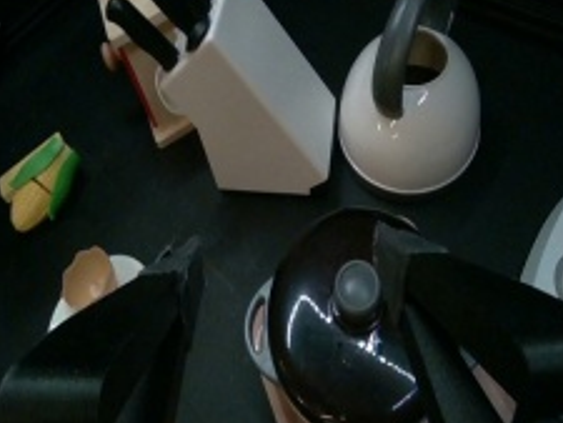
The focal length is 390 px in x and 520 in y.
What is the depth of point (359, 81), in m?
0.328
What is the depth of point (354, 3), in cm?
45.8
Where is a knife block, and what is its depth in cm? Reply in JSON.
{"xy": [261, 116], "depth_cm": 30.6}
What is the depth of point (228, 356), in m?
0.302
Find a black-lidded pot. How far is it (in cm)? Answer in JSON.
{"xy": [319, 329], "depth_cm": 22.8}
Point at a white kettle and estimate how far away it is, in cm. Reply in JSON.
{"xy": [409, 113], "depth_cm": 29.7}
